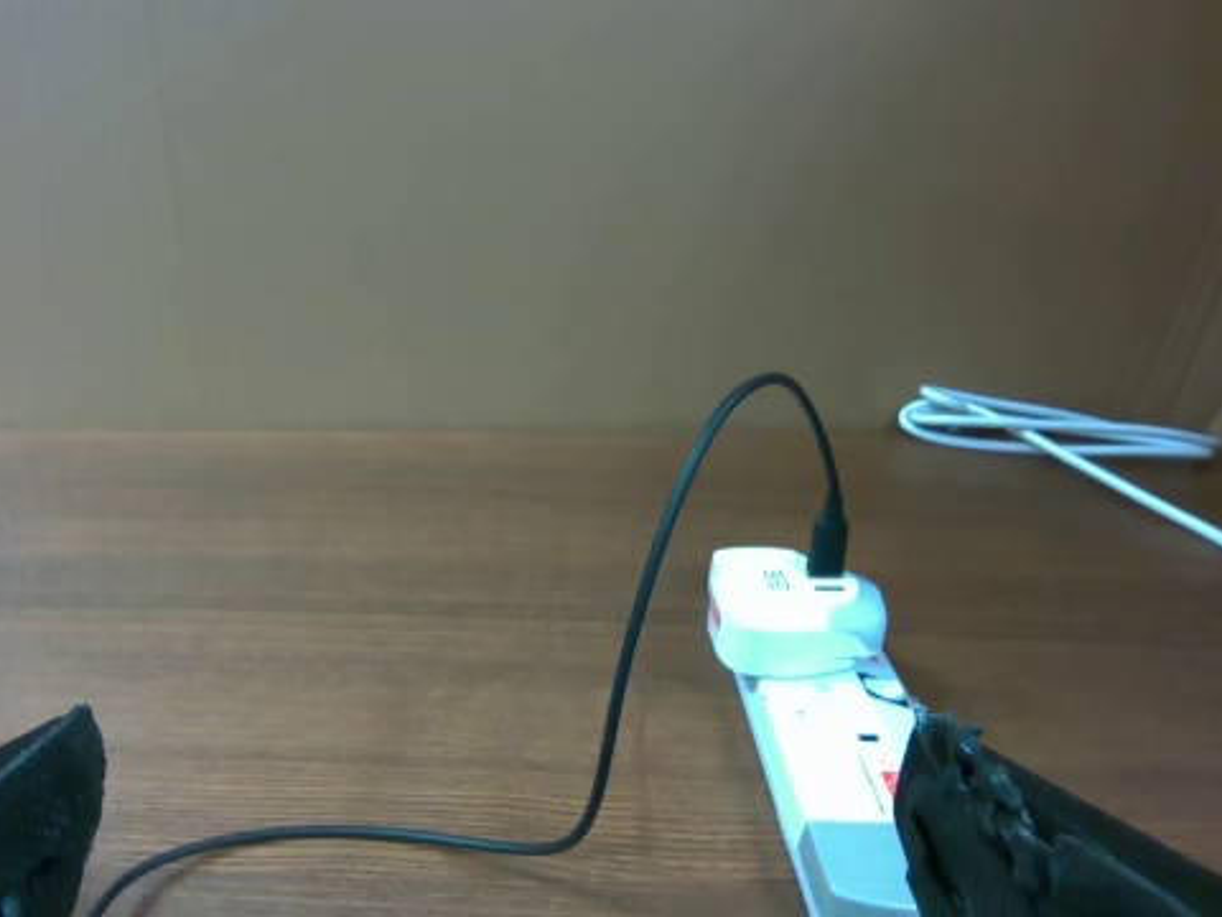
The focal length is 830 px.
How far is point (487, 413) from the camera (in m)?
0.63
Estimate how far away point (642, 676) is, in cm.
37.7
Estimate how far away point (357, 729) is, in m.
0.35
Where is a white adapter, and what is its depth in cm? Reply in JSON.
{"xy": [795, 622], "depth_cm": 32.9}
